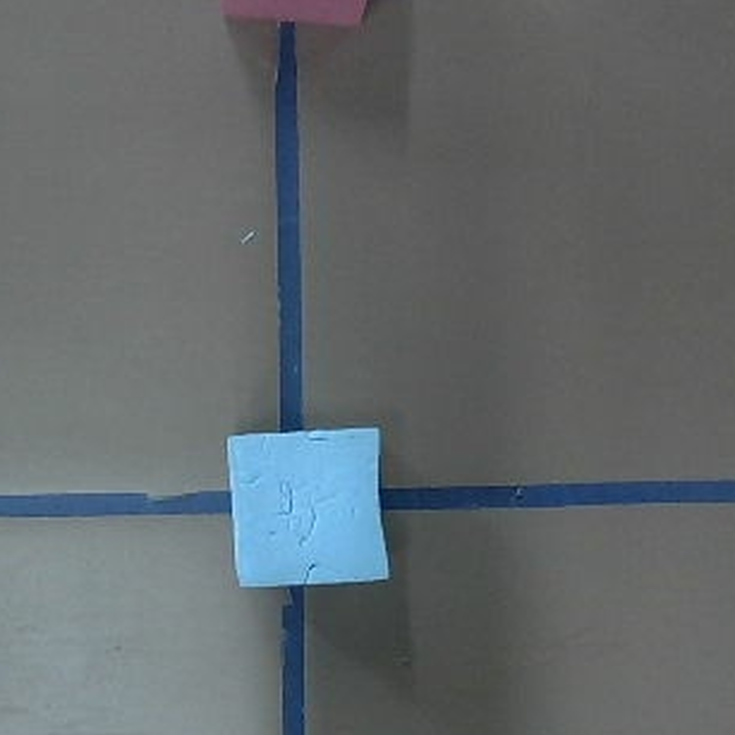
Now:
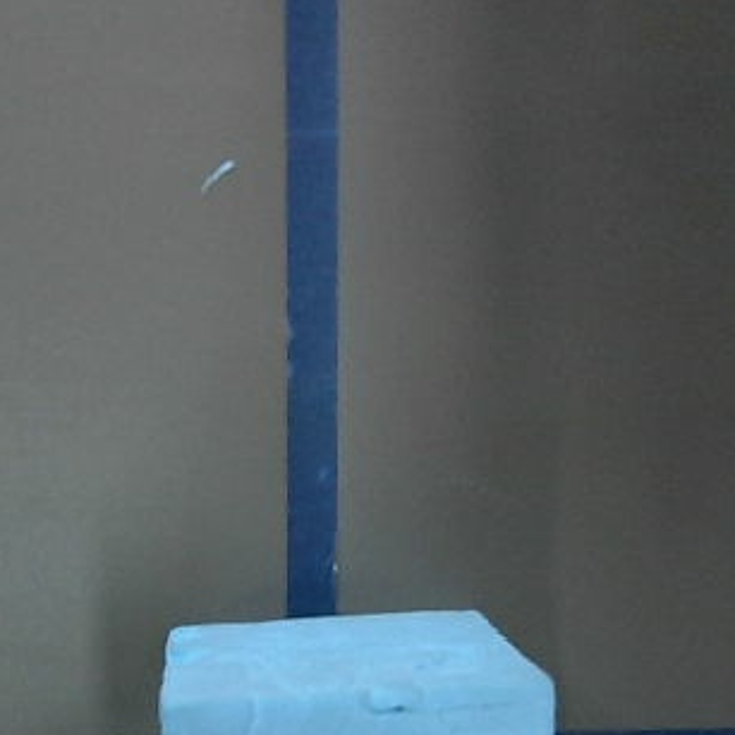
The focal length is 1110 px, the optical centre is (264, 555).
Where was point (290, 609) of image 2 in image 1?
[281, 430]
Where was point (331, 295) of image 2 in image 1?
[298, 289]
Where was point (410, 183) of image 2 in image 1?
[332, 240]
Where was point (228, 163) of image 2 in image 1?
[251, 233]
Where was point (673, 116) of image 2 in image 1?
[447, 209]
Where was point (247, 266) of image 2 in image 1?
[261, 277]
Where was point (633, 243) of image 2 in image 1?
[431, 265]
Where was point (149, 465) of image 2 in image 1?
[218, 365]
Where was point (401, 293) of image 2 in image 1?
[328, 288]
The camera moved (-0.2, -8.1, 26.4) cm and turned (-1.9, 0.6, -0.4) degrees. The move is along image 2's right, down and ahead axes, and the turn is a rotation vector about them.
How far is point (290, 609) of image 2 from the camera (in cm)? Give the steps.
In image 1: (281, 430)
Lens distortion: small
Corrected for the turn = (281, 430) rotated by (1.9, -0.6, 0.4) degrees = (270, 393)
Disparity in y = 393 - 609 = -216 px
Pixels from centre = 393 - 555 = -162 px
Depth = (focal length * move down - pixels from centre * move ahead) / disparity = (1110 * (-8.1) - (-162) * 26.4) / (-216) = (-8991 - (-4276.8)) / (-216) = -4714.2 / (-216) = 21.8 cm
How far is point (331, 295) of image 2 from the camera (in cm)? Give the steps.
In image 1: (298, 289)
Lens distortion: small
Corrected for the turn = (298, 289) rotated by (1.9, -0.6, 0.4) degrees = (289, 250)
Disparity in y = 250 - 295 = -45 px
Pixels from centre = 250 - 555 = -305 px
Depth = (focal length * move down - pixels from centre * move ahead) / disparity = (1110 * (-8.1) - (-305) * 26.4) / (-45) = (-8991 - (-8052)) / (-45) = -939 / (-45) = 20.9 cm
